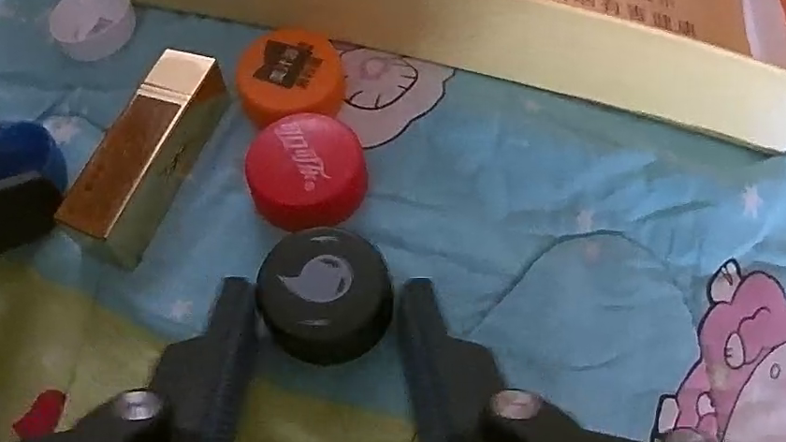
<question>When swapping the black cap at <324, 283> and the white cap at <95, 17>, which object travels toward the left of the frame: the black cap at <324, 283> or the white cap at <95, 17>?
Options: the black cap | the white cap</question>
<answer>the black cap</answer>
<question>To centre the gold box at <116, 203> in the photo, should the camera be panned right or left?
Options: right | left</question>
<answer>left</answer>
<question>Printing this photo line by line beginning at the top, would the black cap at <324, 283> start printing later than the orange cap at <293, 67>?
Options: yes | no</question>
<answer>yes</answer>
<question>Hauling the orange cap at <293, 67> over to the white cap at <95, 17>, which side of the orange cap at <293, 67> is the trailing side, right or left?
Options: right | left</question>
<answer>right</answer>
